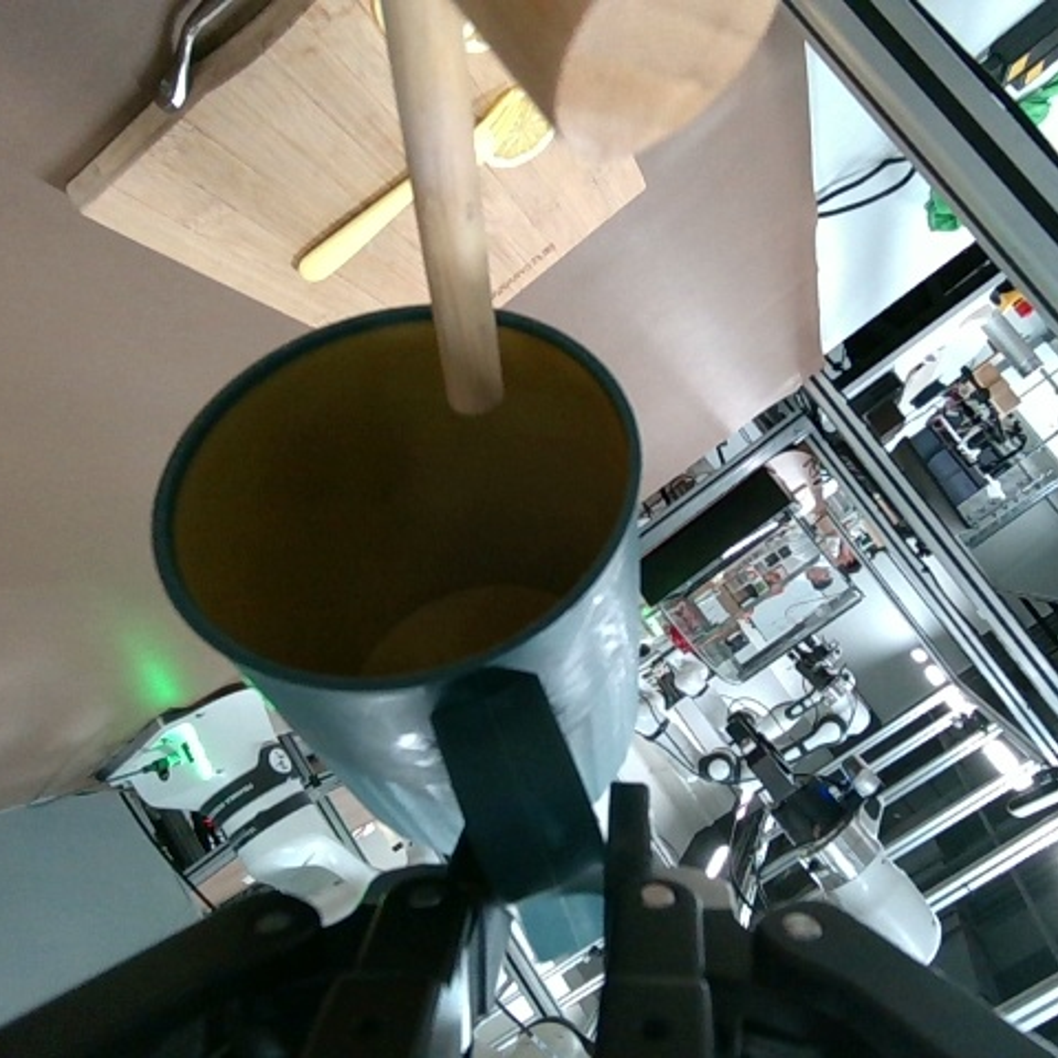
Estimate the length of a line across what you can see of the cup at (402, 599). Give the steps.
Real size ≈ 8.0 cm
Opposite edges: (284, 715), (619, 389)
Size in pixels = √((619 - 284)² + (715 - 389)²) = 467 px
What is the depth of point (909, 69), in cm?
44.9
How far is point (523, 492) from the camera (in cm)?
20.4
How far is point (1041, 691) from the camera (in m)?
1.543
